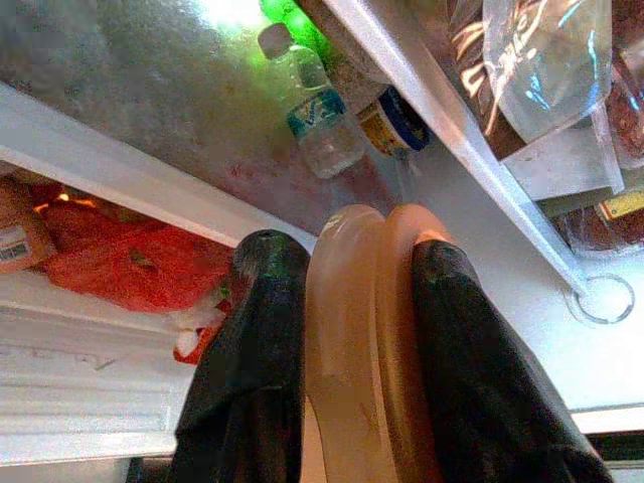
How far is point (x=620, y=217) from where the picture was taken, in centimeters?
34.2 centimeters
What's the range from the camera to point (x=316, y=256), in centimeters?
9.3 centimeters
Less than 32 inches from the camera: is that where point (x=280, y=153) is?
Yes
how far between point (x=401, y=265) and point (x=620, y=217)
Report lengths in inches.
13.8 inches
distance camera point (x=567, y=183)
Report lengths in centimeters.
24.8 centimeters
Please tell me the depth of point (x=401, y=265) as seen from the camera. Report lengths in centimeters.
8.1 centimeters
